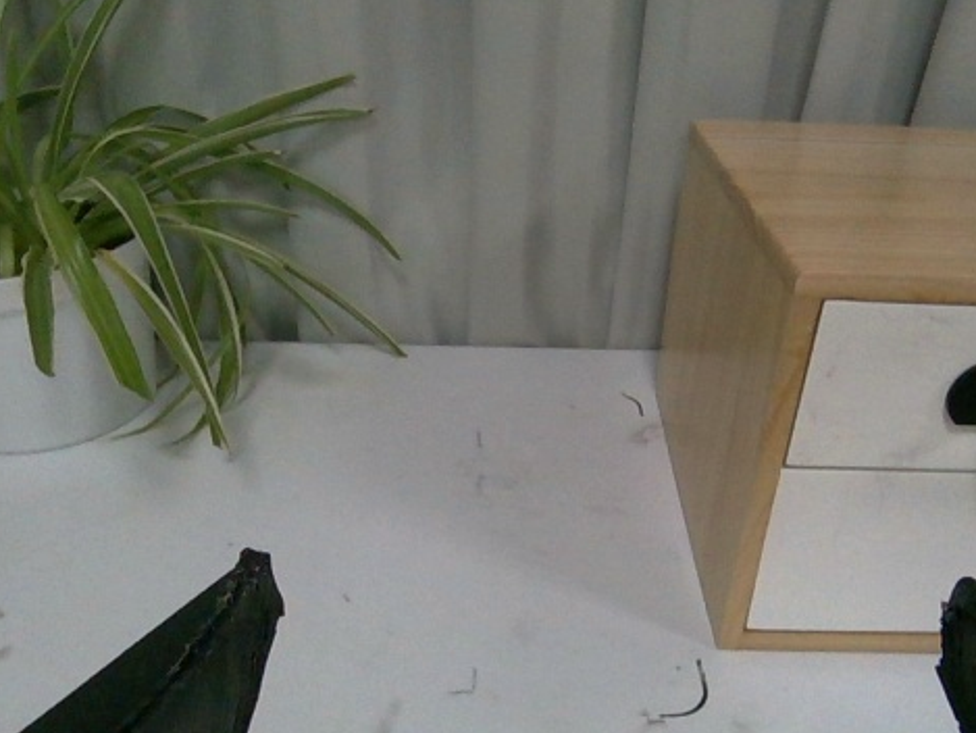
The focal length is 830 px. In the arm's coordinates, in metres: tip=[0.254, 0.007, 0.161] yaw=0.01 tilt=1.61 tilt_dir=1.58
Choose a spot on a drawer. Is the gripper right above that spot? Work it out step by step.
Drawer: pixel (887, 386)
Where the gripper would land: below the picture
Offset right in the picture ≈ 0.144 m
Offset up in the picture ≈ 0.224 m
Picture right, in the arm's axes = (cos(yaw), sin(yaw)) = (cos(0.01), sin(0.01)) = (1.000, 0.010)
Picture up, in the arm's axes = (-sin(yaw), cos(yaw)) = (-0.010, 1.000)
Move = offset right × picture right + offset up × picture up = 0.144 × (1.000, 0.010) + 0.224 × (-0.010, 1.000) = (0.142, 0.225) m
Goal = tip + move = (0.254, 0.007) + (0.142, 0.225) = (0.396, 0.232) m
Length of the move = √(0.142² + 0.225²) = 0.266 m
Lined up (within 0.02 m)? 0.266 ≥ 0.02, so no
